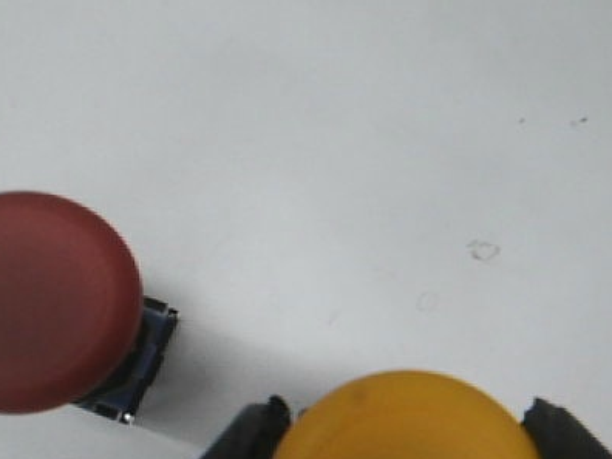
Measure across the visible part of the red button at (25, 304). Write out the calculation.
Real span ≈ 3.7 cm
Opposite edges: (25, 192), (25, 411)
Span in pixels = 411 - 192 = 219 px
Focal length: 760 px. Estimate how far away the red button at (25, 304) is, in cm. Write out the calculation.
Distance from the camera = focal length · real span / span in pixels = 760 · 3.7 / 219 = 12.8 cm
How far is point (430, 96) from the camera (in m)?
0.23
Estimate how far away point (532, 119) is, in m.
0.24
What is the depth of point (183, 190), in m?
0.21
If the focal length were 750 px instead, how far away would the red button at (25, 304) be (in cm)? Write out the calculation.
Distance from the camera = focal length · real span / span in pixels = 750 · 3.7 / 219 = 12.7 cm
